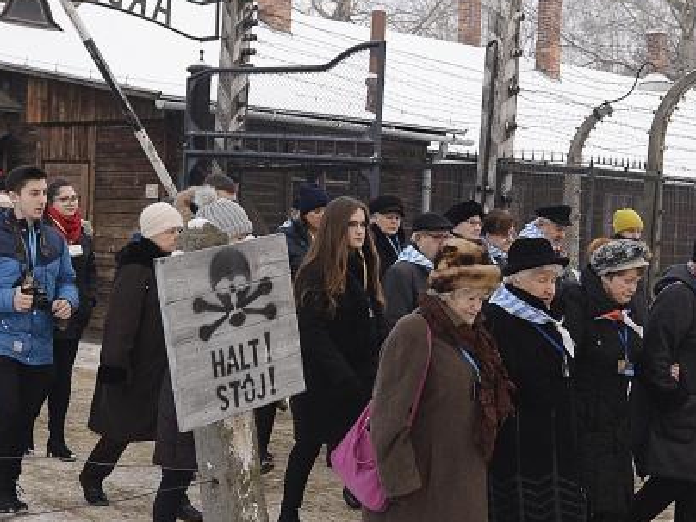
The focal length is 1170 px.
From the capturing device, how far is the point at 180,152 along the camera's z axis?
47.5ft

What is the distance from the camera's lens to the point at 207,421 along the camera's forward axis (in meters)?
3.40

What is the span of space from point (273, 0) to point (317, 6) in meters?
6.50

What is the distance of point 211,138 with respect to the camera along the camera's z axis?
11282 mm

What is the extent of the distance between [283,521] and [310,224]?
7.50 feet

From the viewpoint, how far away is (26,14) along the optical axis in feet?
58.4

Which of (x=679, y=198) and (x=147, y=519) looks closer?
(x=147, y=519)

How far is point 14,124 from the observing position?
16.1 metres

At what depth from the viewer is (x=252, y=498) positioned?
3.55 metres

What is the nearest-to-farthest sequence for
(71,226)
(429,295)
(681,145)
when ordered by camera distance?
1. (429,295)
2. (71,226)
3. (681,145)

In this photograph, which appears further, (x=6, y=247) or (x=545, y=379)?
(x=6, y=247)

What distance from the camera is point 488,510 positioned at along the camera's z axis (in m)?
4.92

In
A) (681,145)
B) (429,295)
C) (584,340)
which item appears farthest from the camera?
(681,145)

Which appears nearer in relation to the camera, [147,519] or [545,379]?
[545,379]

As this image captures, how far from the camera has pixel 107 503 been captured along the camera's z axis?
22.4 ft

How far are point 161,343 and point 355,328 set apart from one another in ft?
3.43

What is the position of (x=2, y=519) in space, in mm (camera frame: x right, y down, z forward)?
(-1923, 1441, 6389)

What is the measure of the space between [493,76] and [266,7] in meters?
13.6

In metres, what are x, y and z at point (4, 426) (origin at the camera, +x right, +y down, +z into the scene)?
(-1.90, 0.91, 6.32)

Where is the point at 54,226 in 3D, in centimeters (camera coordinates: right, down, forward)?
(-174, -20, 677)

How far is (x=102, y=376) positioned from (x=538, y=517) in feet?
7.83

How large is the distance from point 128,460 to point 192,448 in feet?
9.05

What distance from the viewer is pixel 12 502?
6472 mm
